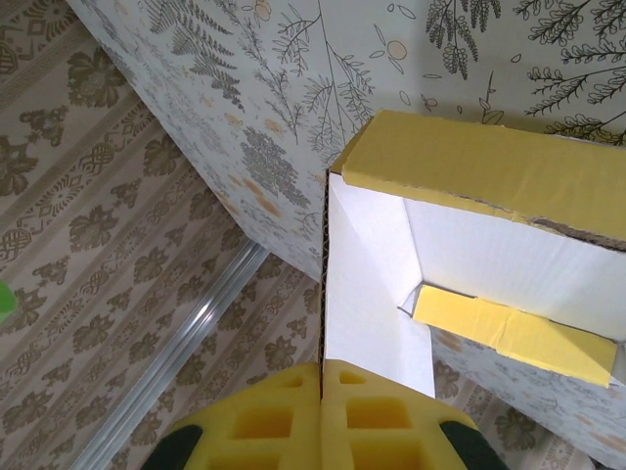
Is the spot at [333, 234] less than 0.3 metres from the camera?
yes
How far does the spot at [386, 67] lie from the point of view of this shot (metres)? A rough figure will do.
0.17 metres
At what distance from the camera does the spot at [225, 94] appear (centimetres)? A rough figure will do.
30 centimetres
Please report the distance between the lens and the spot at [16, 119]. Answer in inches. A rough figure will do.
15 inches
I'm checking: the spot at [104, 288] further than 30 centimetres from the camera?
yes
